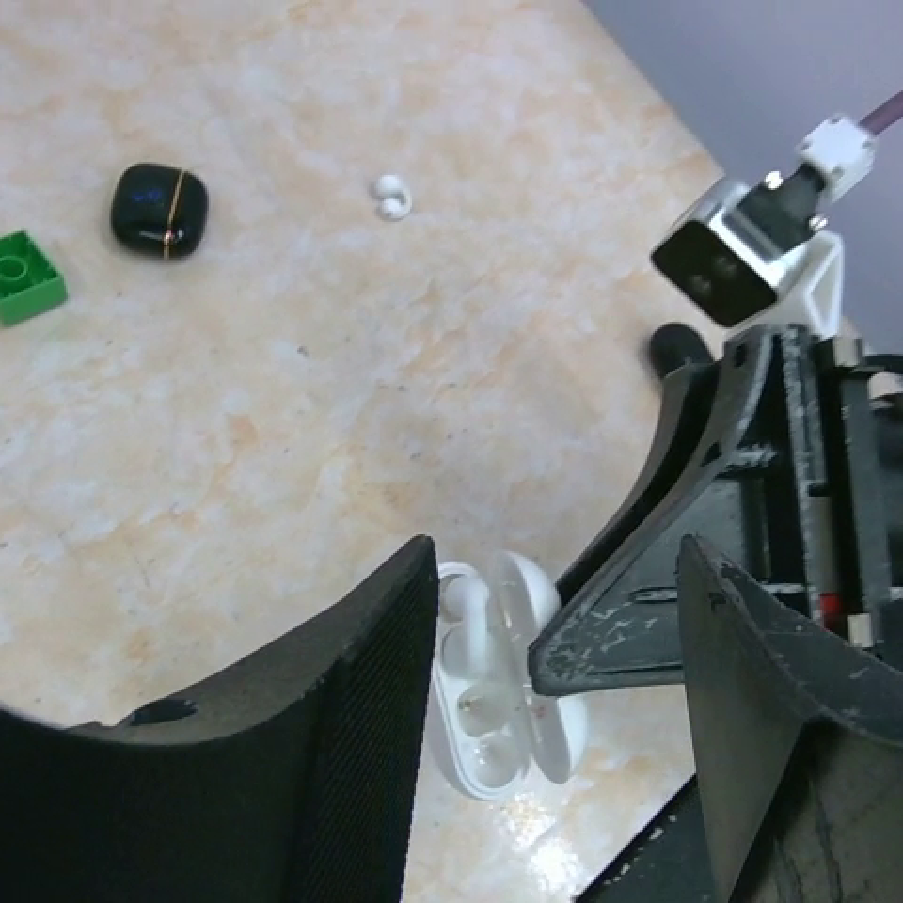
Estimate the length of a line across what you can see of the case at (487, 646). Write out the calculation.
True span ≈ 6.4 cm
Edges: (467, 563), (521, 783)
Span in the image = √((521 − 467)² + (783 − 563)²) = 227 px
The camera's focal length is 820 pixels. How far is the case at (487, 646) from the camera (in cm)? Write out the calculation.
Depth = focal length × true span ÷ span in the image = 820 × 6.4 ÷ 227 = 23.1 cm
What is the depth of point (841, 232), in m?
0.659
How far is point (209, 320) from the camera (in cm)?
42.5
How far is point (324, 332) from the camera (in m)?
0.448
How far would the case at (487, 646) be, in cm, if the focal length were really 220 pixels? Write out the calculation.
Depth = focal length × true span ÷ span in the image = 220 × 6.4 ÷ 227 = 6.2 cm
